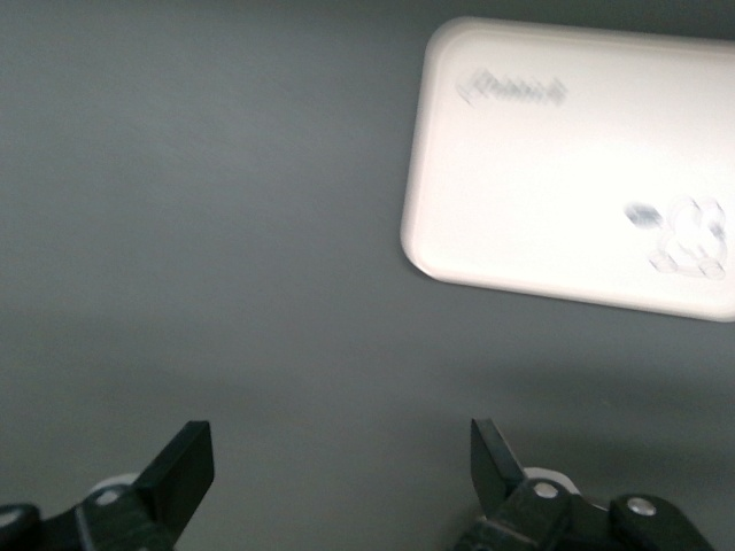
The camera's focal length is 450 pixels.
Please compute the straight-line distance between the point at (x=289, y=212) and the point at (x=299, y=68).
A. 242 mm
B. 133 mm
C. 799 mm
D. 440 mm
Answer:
B. 133 mm
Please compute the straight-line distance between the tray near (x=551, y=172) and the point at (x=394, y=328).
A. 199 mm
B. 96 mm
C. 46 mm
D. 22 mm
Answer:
A. 199 mm
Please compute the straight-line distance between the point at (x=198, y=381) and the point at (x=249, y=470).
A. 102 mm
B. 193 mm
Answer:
A. 102 mm
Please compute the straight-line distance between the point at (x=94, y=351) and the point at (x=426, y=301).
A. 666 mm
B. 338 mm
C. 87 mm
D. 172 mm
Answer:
B. 338 mm
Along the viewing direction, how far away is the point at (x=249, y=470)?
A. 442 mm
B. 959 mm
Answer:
A. 442 mm
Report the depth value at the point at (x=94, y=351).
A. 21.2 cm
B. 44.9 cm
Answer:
B. 44.9 cm
